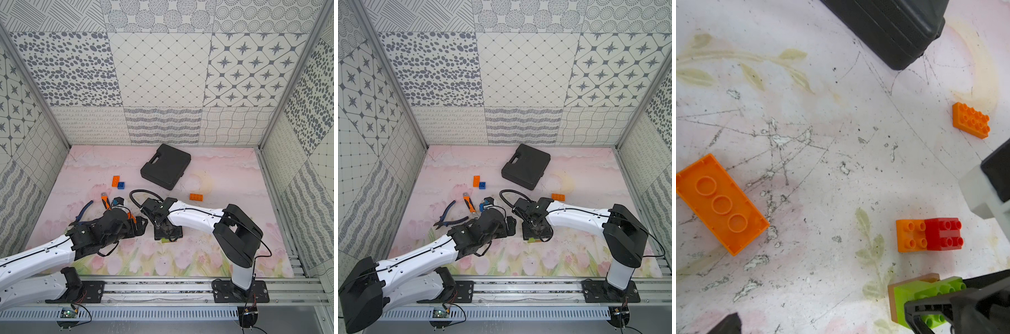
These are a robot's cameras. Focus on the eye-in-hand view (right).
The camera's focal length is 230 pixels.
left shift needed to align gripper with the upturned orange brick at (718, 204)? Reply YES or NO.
YES
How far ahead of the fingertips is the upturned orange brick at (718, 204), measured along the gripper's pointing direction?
7.9 cm
